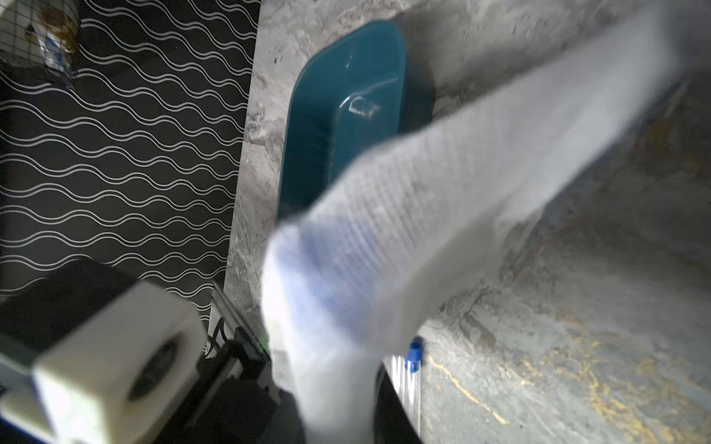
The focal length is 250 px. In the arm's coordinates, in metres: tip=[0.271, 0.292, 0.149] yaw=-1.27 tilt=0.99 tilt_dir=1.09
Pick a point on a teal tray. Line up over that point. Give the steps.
Teal tray: at (345, 115)
Spot straight below the gripper: (480, 311)
Error right in the image ~ -0.138 m
Error up in the image ~ 0.203 m
Image right, in the arm's axes = (cos(yaw), sin(yaw)) = (cos(-1.27), sin(-1.27)) = (0.296, -0.955)
Image up, in the arm's axes = (-sin(yaw), cos(yaw)) = (0.955, 0.296)
Move = error right * image right + error up * image up = -0.138 * (0.296, -0.955) + 0.203 * (0.955, 0.296) = (0.153, 0.192) m
New position = tip + move = (0.271, 0.292) + (0.153, 0.192) = (0.424, 0.484) m
Distance to move = sqrt(0.153**2 + 0.192**2) = 0.246 m
Lined up before the move (within 0.02 m)? 0.246 >= 0.02, so no
